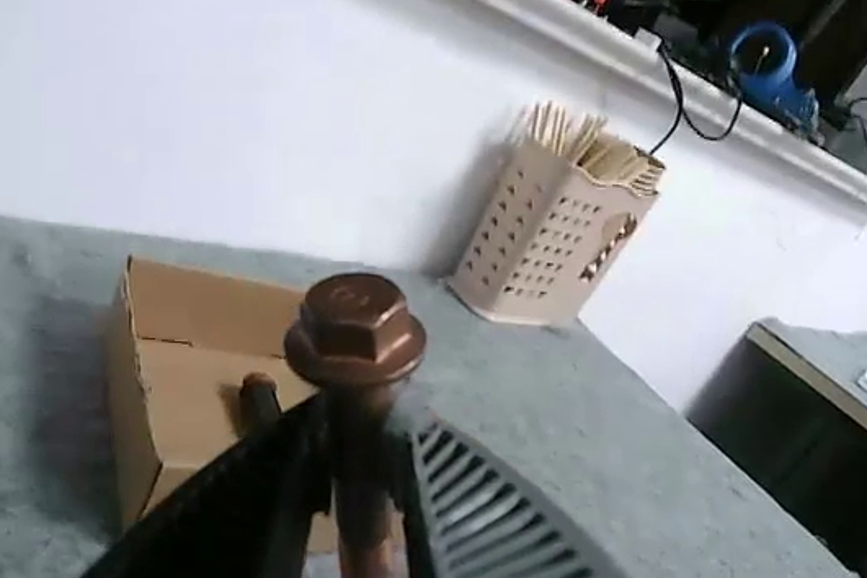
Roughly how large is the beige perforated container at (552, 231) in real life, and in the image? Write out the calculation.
Actual size ≈ 15.8 cm
Opposite edges: (511, 322), (585, 172)
Apparent size = √((585 - 511)² + (322 - 172)²) = 167 px
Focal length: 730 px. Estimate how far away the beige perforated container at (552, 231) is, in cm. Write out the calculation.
Depth = focal length · actual size / apparent size = 730 · 15.8 / 167 = 69.1 cm
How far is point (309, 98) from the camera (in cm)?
53.4
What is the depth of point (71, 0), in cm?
41.5
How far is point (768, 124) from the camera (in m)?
0.848
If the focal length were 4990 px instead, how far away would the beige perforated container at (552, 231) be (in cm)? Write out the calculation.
Depth = focal length · actual size / apparent size = 4990 · 15.8 / 167 = 472.1 cm
